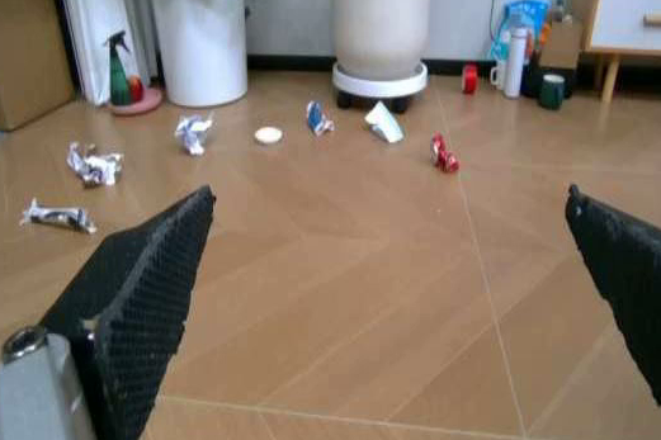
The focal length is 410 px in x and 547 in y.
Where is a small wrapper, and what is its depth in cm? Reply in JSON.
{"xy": [97, 169], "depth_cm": 117.6}
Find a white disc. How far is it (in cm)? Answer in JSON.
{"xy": [268, 135], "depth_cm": 142.2}
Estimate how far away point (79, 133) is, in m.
1.476
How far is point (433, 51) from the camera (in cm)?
203.8
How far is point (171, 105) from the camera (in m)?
1.704
